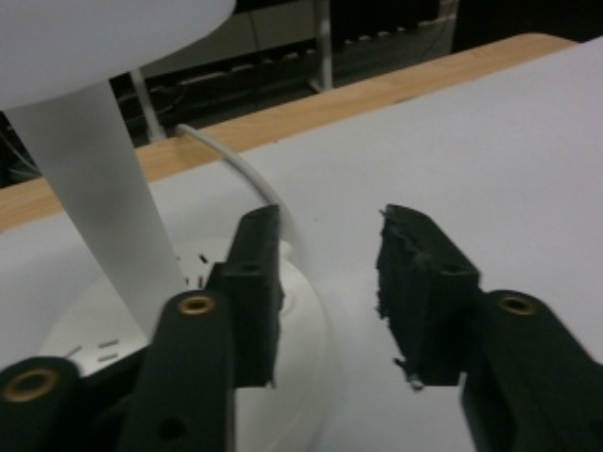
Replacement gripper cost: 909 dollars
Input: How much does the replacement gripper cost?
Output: 909 dollars
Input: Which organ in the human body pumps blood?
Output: The heart
Input: Which one's nearer, the flat white stem seen at (97, 198) or the spot at (279, 32)? Format: JSON
Output: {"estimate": "flat white stem seen at (97, 198)"}
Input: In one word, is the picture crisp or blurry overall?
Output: Blurry
Input: how far the spot at (140, 140) from the spot at (498, 341)
[inches] Format: JSON
Output: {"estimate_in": 69.1}
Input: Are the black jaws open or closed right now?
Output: They are open
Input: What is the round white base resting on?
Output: A white-covered table
Input: Checking: how far is the spot at (375, 364) from the flat white stem seen at (97, 198) (inches)? Format: JSON
Output: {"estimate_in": 5.2}
Input: Is it the case that the spot at (387, 394) is closer to the camera than the spot at (330, 296)? Format: JSON
Output: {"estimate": true}
